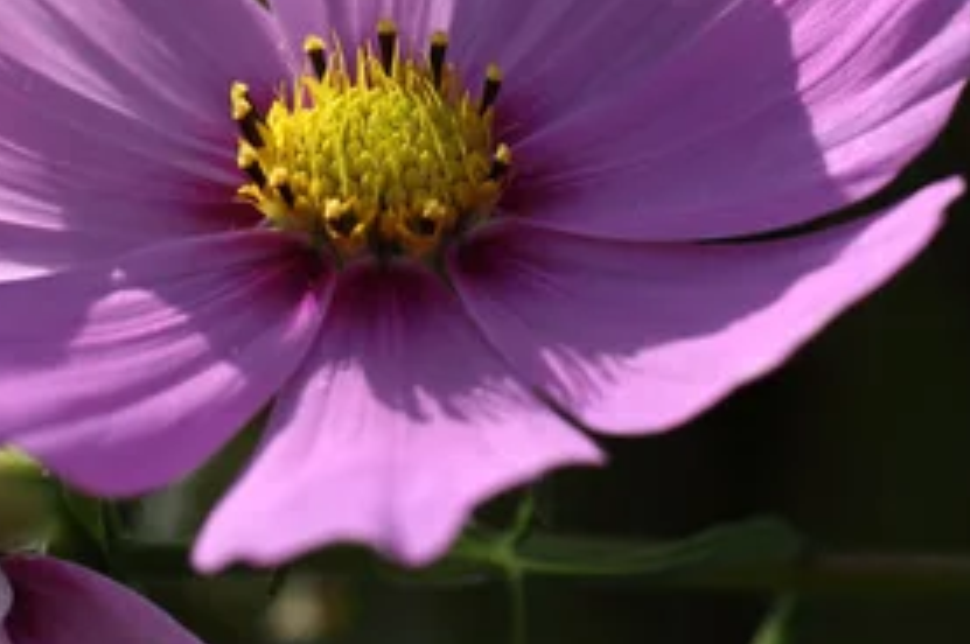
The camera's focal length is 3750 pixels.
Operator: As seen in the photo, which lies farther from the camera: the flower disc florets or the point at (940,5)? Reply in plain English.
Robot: The flower disc florets.
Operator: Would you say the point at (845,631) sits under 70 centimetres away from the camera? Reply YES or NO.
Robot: YES.
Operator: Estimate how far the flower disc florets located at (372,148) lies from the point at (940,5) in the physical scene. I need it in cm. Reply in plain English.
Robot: Looks like 4.8 centimetres.
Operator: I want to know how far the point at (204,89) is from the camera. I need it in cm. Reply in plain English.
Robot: Looks like 22.3 centimetres.
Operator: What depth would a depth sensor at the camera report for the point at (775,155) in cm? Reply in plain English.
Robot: Approximately 19.7 centimetres.
